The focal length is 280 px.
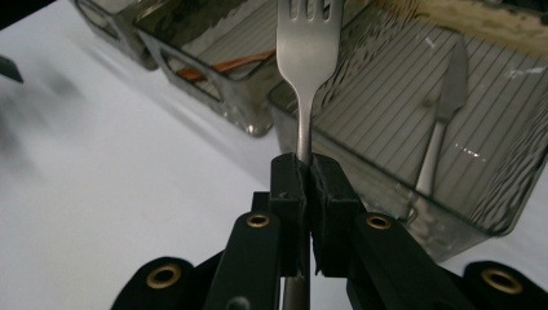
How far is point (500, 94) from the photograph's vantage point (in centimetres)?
25.5

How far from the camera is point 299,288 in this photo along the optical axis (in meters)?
0.087

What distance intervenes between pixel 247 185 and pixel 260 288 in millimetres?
197

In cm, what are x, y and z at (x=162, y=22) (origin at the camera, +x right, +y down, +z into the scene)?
(-11.9, -14.3, 29.9)

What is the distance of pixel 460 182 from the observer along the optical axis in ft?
0.720

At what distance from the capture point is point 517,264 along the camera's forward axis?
18.6 cm

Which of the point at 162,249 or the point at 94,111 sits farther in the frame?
the point at 94,111

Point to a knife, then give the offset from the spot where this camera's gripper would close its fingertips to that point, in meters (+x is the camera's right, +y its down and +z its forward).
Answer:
[445, 110], offset (0.147, -0.049, 0.140)

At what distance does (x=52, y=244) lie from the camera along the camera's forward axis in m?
0.244

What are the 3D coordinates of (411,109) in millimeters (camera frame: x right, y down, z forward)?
(130, -44, 261)

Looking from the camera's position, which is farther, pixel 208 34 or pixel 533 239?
pixel 208 34

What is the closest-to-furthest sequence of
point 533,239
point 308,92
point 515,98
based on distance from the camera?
point 308,92 < point 533,239 < point 515,98

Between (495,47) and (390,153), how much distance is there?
17.2 cm

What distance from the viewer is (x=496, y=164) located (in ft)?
0.729

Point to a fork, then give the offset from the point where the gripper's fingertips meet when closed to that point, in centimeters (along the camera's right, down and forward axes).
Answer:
(306, 39), offset (0.1, -4.4, -2.8)

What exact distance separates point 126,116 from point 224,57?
0.132 metres

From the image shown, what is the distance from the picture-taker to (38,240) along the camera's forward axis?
24.9 centimetres

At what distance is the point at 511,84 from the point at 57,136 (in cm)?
46.8

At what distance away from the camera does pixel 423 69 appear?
0.284 metres
